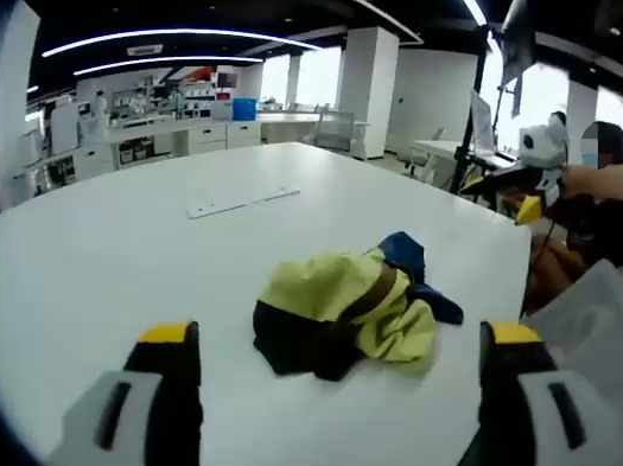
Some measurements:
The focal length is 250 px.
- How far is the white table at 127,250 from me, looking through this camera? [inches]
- It's 14.7 in away.
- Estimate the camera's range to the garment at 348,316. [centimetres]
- 24.3 cm, roughly.
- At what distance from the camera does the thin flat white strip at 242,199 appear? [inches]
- Somewhere near 23.1 in.
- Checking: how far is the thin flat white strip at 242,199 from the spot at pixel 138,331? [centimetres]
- Best guess: 40.5 cm.
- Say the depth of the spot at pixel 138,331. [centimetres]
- It's about 24.0 cm away.
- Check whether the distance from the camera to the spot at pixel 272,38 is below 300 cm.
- nope
